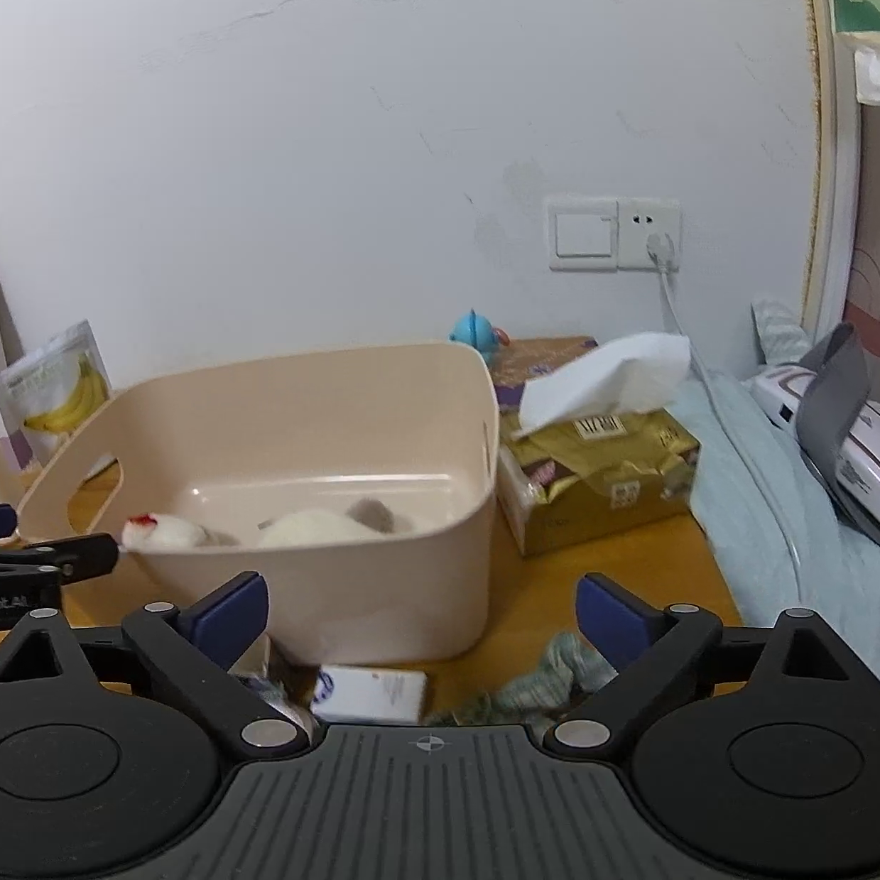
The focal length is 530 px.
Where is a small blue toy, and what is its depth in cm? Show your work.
Pixel: (475, 329)
Endpoints: (457, 322), (498, 349)
Apparent size = sqrt((498 - 457)^2 + (349 - 322)^2) = 49 px
Actual size: about 5.3 cm
Distance from the camera = focal length * actual size / apparent size = 530 * 5.3 / 49 = 57.3 cm
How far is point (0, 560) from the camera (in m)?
0.138
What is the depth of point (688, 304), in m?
0.611
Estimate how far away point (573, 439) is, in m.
0.336
